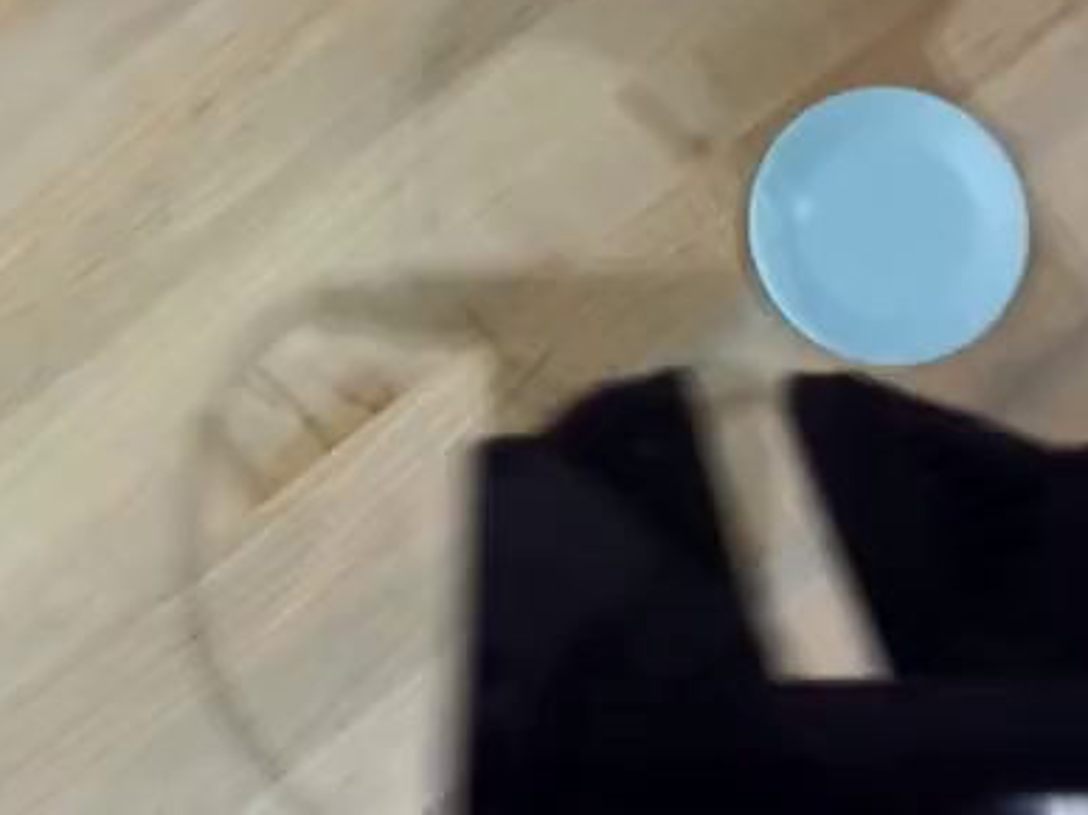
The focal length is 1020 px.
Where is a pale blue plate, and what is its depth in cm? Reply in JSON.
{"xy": [889, 212], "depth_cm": 42.2}
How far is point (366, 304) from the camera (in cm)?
42.1
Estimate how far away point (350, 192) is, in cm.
42.4
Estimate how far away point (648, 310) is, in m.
0.42
